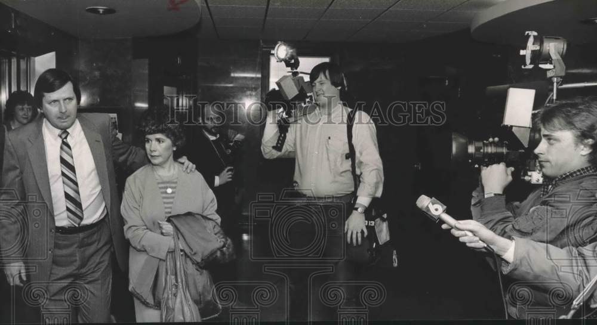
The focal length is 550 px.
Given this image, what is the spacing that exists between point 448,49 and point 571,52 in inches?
28.1

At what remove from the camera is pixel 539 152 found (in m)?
2.84

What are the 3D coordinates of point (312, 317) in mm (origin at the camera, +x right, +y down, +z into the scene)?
(86, 956, 3414)

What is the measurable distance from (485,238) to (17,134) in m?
2.41

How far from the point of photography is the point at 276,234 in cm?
335

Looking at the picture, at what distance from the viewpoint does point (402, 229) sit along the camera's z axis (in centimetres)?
351

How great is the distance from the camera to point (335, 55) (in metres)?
3.42

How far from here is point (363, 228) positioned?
10.7 ft

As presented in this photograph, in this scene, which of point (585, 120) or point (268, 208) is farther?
point (268, 208)

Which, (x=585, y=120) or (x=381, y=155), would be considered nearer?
(x=585, y=120)

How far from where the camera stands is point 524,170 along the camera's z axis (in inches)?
122

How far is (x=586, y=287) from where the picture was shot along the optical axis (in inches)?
106

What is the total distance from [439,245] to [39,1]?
2814mm

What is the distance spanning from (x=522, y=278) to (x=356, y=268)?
3.38ft

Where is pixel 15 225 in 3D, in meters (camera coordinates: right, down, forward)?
(-1.56, 0.35, 3.05)

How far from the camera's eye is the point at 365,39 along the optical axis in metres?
3.48

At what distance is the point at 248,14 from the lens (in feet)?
11.1

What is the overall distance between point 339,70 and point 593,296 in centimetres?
185

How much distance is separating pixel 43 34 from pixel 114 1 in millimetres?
452

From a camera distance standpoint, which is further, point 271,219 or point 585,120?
point 271,219

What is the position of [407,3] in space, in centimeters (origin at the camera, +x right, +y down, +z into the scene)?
(66, -97, 338)
